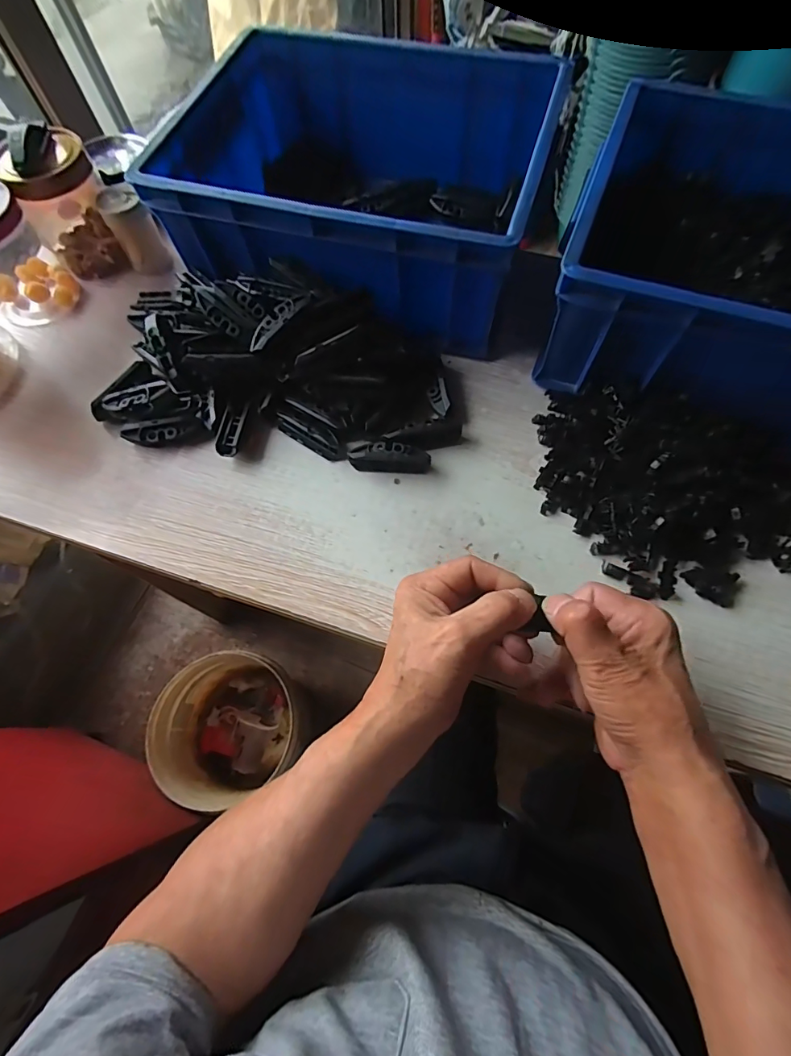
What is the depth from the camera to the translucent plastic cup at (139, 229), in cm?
50.1
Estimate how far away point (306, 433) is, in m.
0.414
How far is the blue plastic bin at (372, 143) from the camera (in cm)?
46.6
